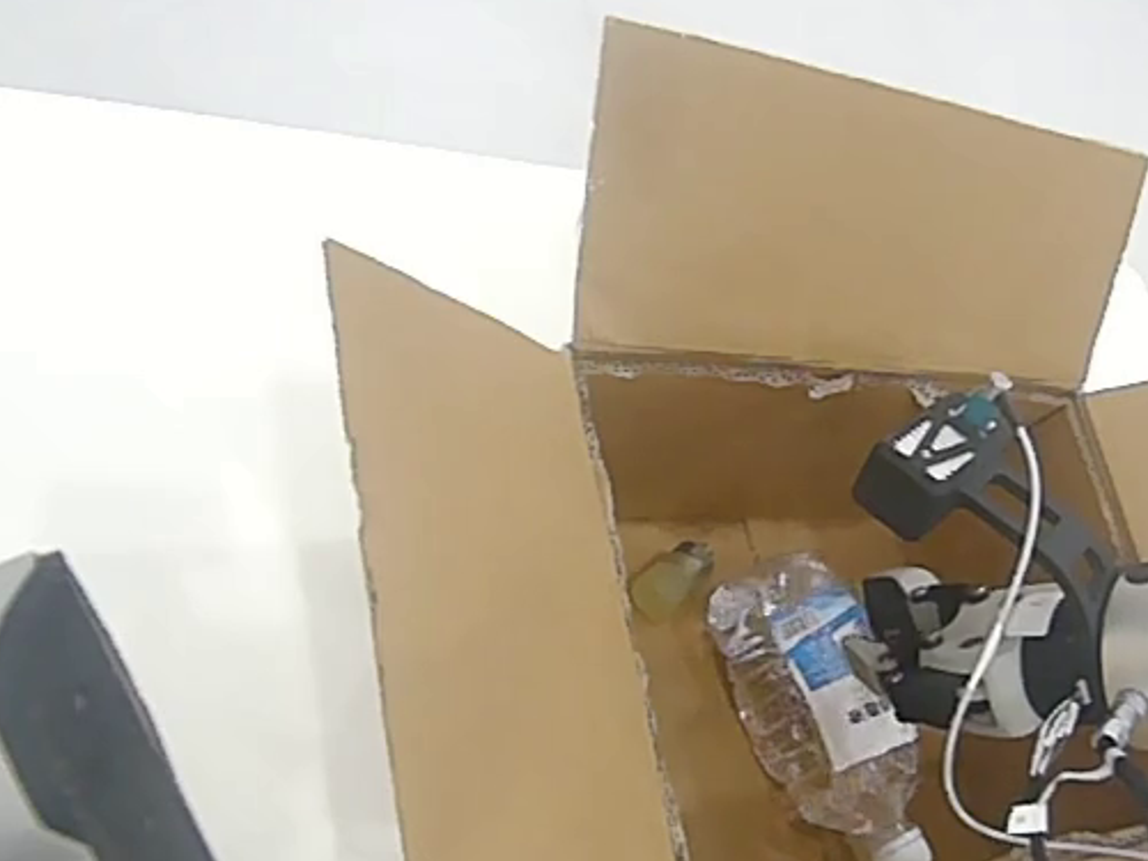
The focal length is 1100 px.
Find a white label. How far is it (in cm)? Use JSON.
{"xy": [818, 655], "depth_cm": 56.7}
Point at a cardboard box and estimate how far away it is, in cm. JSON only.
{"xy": [797, 242], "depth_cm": 45.2}
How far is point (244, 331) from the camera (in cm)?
53.1
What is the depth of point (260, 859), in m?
0.46
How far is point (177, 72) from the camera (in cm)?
125.8
